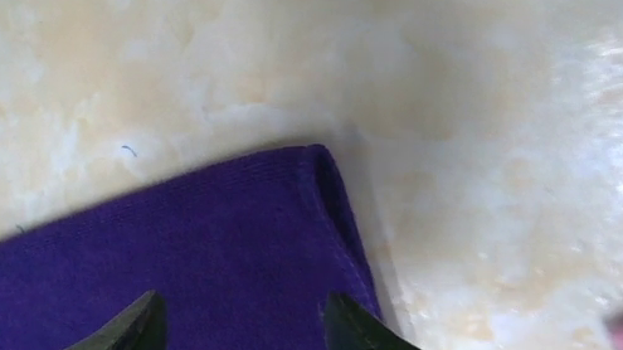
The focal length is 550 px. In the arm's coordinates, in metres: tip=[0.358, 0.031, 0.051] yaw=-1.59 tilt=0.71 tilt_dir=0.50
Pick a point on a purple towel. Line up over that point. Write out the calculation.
Purple towel: pixel (234, 238)
Spot straight below the gripper: (294, 260)
Error right in the picture ≈ -0.022 m
Error up in the picture ≈ 0.005 m
Picture right, in the arm's axes = (cos(yaw), sin(yaw)) = (cos(-1.59), sin(-1.59)) = (-0.019, -1.000)
Picture up, in the arm's axes = (-sin(yaw), cos(yaw)) = (1.000, -0.019)
Move = error right · picture right + error up · picture up = -0.022 · (-0.019, -1.000) + 0.005 · (1.000, -0.019) = (0.005, 0.022) m
Target = tip + move = (0.358, 0.031) + (0.005, 0.022) = (0.363, 0.053) m
Distance to move = √(0.005² + 0.022²) = 0.023 m
Lined up to begin with (within 0.02 m)? 0.023 ≥ 0.02, so no
